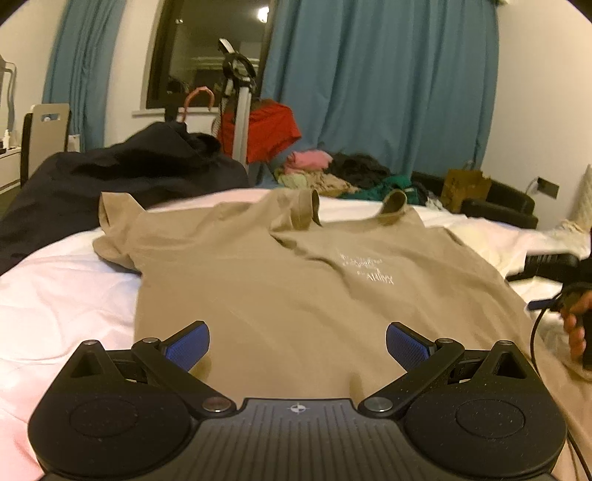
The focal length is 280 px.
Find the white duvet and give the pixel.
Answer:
[56, 296]

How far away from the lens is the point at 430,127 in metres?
1.499

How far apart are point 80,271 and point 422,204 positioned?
1258 mm

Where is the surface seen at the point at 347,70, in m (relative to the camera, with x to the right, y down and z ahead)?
(0.269, -1.052, 1.254)

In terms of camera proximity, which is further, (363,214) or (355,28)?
(355,28)

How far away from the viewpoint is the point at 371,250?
13.16 inches

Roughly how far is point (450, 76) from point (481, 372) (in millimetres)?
2030

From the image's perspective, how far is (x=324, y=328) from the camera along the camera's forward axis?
0.222 meters

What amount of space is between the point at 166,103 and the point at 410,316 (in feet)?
5.832

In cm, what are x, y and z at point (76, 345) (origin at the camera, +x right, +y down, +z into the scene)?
(-17.7, 6.9, 15.7)

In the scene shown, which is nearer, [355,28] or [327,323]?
[327,323]

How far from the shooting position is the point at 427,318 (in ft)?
0.792

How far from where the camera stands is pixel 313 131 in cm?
137.1

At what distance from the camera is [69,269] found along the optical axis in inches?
8.70

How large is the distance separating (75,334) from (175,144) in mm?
318

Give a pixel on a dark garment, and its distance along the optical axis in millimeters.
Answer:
(122, 173), 349 millimeters

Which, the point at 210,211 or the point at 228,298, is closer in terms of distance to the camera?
the point at 228,298

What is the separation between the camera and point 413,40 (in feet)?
3.956

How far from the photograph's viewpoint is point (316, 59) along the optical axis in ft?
3.934
